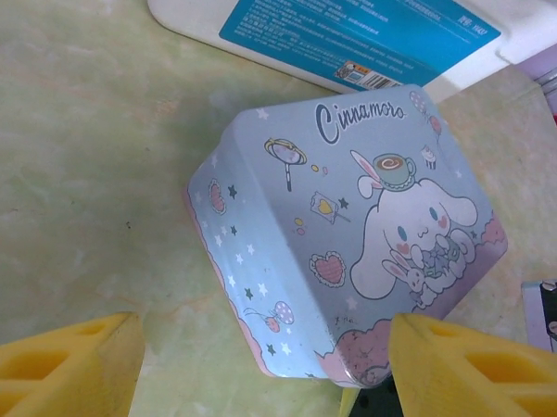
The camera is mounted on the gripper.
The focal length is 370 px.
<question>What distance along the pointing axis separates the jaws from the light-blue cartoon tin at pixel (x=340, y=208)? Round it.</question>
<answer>8 centimetres.</answer>
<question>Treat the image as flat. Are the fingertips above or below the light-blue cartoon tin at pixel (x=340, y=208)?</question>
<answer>Below.</answer>
